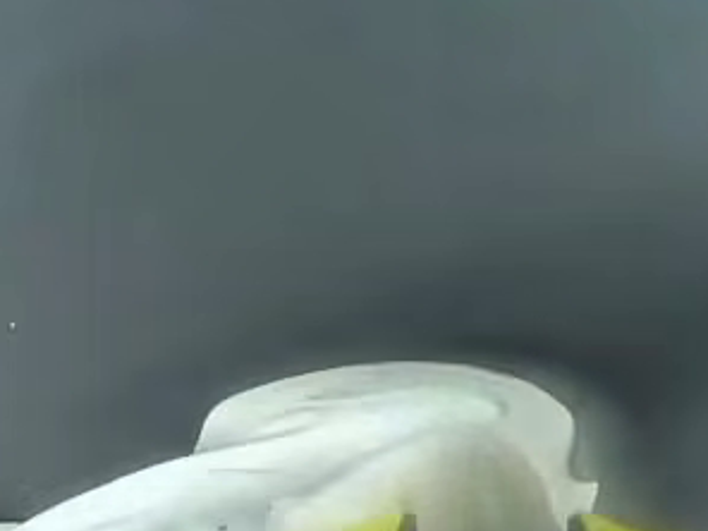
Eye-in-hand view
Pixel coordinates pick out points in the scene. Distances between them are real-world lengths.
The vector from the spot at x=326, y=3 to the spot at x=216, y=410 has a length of 0.160 m.
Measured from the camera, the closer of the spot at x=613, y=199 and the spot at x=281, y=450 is the spot at x=281, y=450.
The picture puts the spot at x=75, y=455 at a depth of 0.162 m.
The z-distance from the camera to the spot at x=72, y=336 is 0.168 m.
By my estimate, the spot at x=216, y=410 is 0.163 m from the camera.
